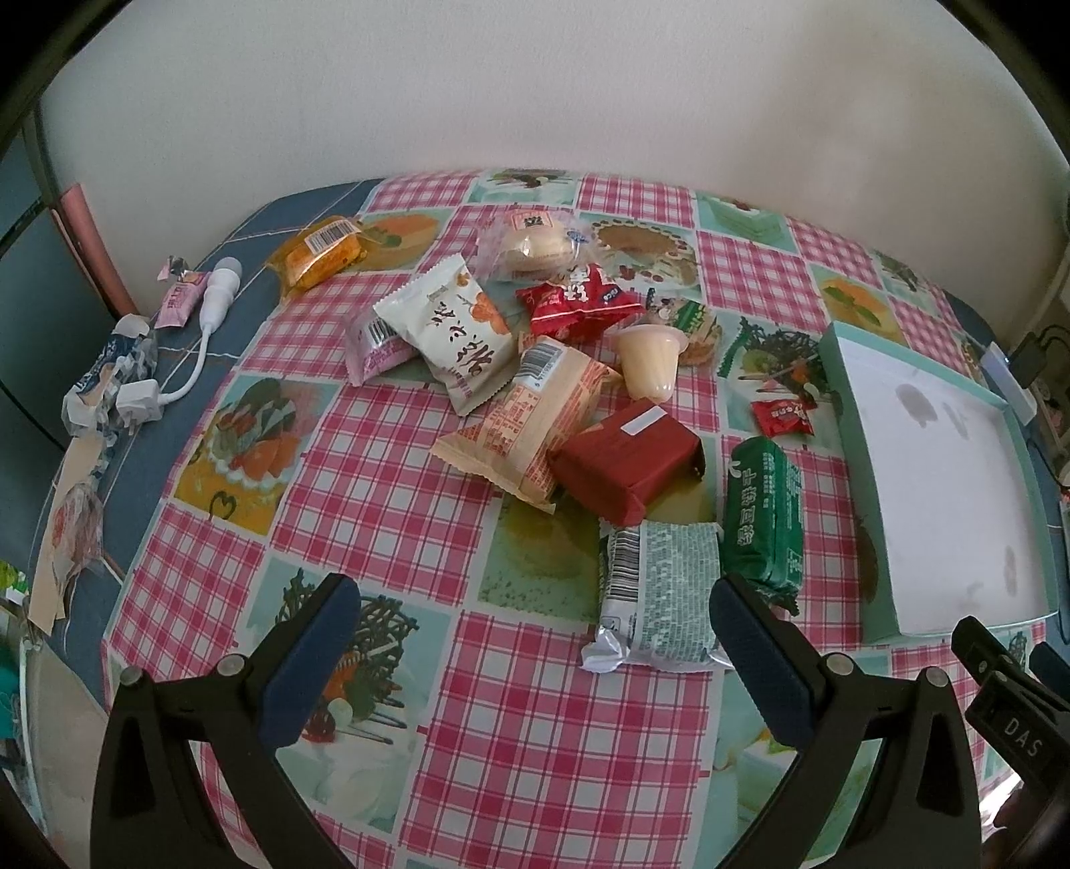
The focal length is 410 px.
direction to move the jelly cup to reach the white packet at x=455, y=328, left or right: left
In the camera's frame, moving the dark green packet at x=766, y=515 to where the orange-beige packet at x=536, y=422 is takes 3.9 inches to the left, 1.6 inches up and 1.3 inches forward.
The side of the image the pale green packet at x=659, y=595 must move toward to reach the white packet at x=455, y=328 is the left.
Carrying the white packet at x=455, y=328 to the red-brown packet at x=629, y=462 means a horizontal move to the right in the frame.
The dark green packet at x=766, y=515 is the target; the vertical direction the white packet at x=455, y=328 needs to travel in the image is down.
In this shot, the vertical image direction of the white packet at x=455, y=328 with respect to the pale green packet at x=659, y=595 is up.
Looking at the image, the jelly cup is positioned relative to the pale green packet at x=659, y=595 in this vertical direction: up.
The white packet at x=455, y=328 is the target; the vertical direction the red-brown packet at x=629, y=462 needs to travel in the image is up.
